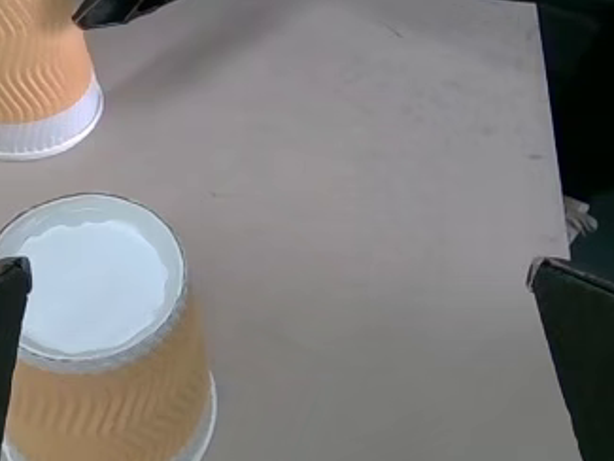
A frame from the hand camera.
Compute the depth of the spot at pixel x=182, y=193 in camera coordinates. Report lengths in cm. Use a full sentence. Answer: The spot at pixel x=182, y=193 appears at a camera distance of 30.8 cm.
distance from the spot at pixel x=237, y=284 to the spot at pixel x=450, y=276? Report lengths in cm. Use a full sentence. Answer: In the real scene, the spot at pixel x=237, y=284 and the spot at pixel x=450, y=276 are separated by 8.4 cm, point to point.
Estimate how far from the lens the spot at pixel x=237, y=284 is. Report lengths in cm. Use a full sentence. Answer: The depth of the spot at pixel x=237, y=284 is 28.4 cm.
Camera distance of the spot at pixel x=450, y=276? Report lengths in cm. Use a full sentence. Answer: The distance between the lens and the spot at pixel x=450, y=276 is 30.0 cm.
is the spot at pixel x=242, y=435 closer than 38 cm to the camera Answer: yep
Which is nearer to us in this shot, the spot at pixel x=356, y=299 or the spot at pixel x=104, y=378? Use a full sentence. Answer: Comparing how far the spot at pixel x=356, y=299 and the spot at pixel x=104, y=378 are from the camera, the nearer is the spot at pixel x=104, y=378.
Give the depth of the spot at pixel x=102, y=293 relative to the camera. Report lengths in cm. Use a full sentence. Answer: The spot at pixel x=102, y=293 has a depth from the camera of 18.1 cm.
